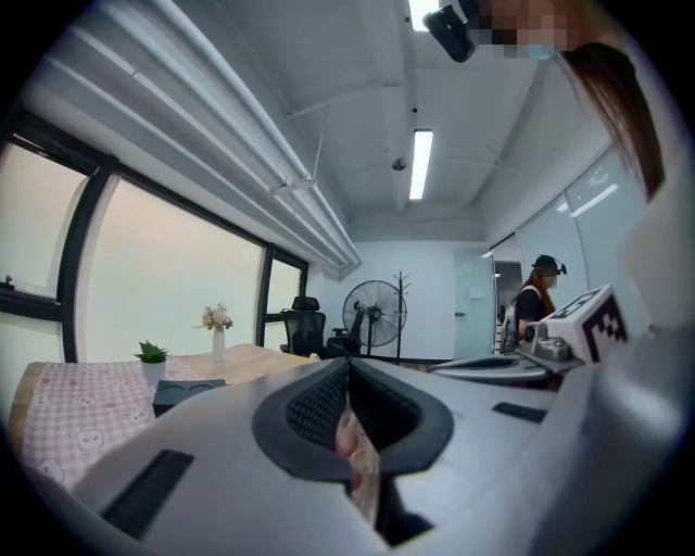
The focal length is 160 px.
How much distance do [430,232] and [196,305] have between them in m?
4.017

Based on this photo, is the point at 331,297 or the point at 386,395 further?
the point at 331,297

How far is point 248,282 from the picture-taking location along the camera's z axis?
166.3cm

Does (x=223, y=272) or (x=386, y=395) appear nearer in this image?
(x=386, y=395)

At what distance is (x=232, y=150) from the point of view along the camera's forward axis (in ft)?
2.497

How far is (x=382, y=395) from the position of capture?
69mm

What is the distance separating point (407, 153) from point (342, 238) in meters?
1.649

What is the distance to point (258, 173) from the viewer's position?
100.6cm

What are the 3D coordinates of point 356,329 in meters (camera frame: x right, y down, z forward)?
(0.118, 0.638, 1.934)

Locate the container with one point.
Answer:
(188,394)

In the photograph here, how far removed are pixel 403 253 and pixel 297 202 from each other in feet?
8.506

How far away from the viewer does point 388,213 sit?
12.008ft

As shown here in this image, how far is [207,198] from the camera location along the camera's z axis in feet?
3.031

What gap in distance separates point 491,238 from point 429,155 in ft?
8.019

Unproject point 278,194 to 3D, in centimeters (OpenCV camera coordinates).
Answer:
(-59.0, -71.1, 126.8)

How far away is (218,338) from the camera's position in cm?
76.8

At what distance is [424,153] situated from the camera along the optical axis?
156.3 cm
